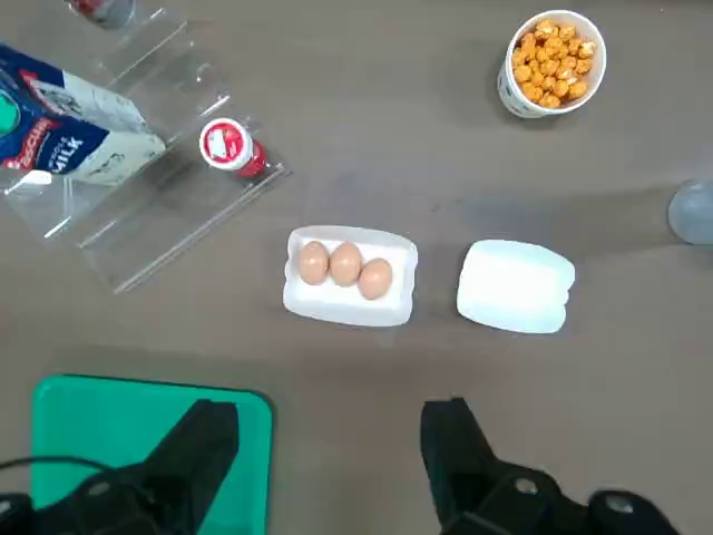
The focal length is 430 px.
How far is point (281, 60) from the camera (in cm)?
57.3
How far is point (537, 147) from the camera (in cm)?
58.2
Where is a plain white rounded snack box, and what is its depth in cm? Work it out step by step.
Location: (517, 287)
Endpoints: (459, 275), (568, 297)
Span in pixels = √((568 − 459)² + (297 − 275)²) = 111 px
Actual span ≈ 15.2 cm
Depth = focal length × actual span ÷ span in pixels = 430 × 15.2 ÷ 111 = 58.9 cm
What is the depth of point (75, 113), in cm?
37.1
